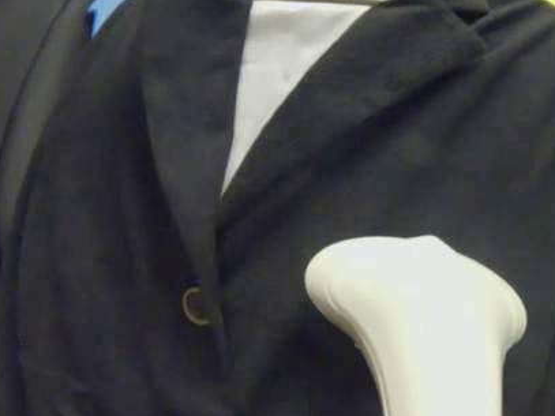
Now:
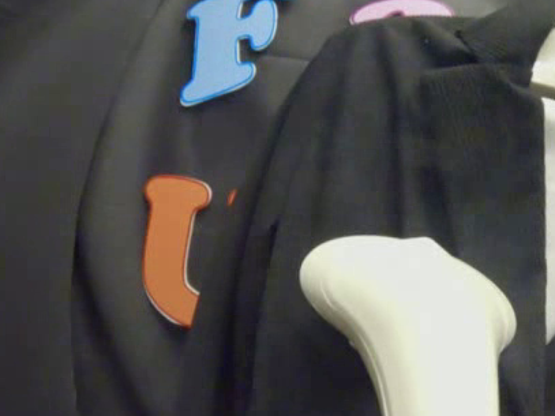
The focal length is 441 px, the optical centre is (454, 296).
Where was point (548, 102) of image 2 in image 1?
[262, 2]
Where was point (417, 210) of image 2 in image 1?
[134, 105]
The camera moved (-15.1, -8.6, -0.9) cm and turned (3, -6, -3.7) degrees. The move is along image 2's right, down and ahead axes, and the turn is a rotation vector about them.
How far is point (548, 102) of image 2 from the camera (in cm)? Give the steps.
Match in image 1: (262, 2)
Lens distortion: too large to triangulate
Depth ≈ 24.5 cm
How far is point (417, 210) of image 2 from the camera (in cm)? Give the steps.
Match in image 1: (134, 105)
Lens distortion: too large to triangulate
Depth ≈ 23.0 cm
